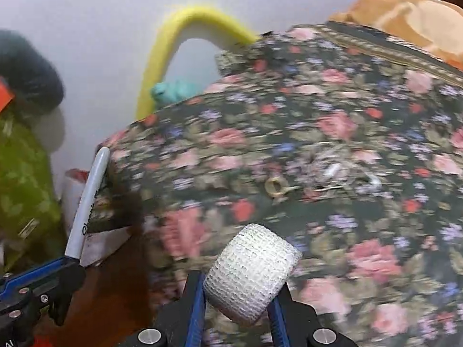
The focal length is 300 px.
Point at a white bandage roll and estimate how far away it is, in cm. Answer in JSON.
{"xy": [257, 262], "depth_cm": 10.2}
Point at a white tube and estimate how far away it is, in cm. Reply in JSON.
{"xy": [77, 236], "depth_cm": 18.3}
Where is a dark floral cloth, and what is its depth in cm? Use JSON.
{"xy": [451, 227], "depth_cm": 27.0}
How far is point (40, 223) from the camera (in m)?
0.604
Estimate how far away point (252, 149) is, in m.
0.381
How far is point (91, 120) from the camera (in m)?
0.986
